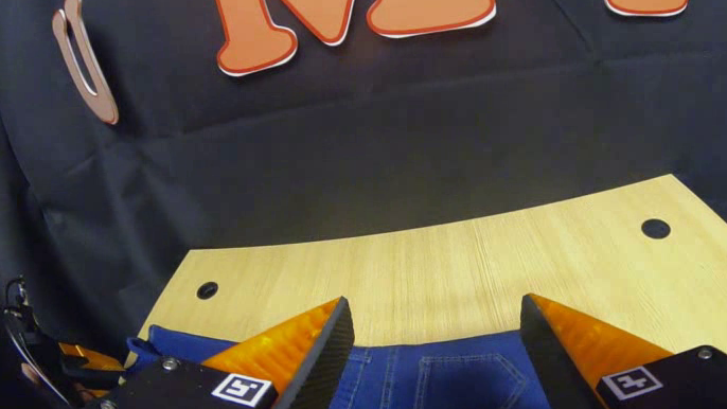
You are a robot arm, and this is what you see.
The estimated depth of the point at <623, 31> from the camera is 0.289 metres.
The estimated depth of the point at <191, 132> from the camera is 0.484 metres.
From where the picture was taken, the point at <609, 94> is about 0.369 metres away.
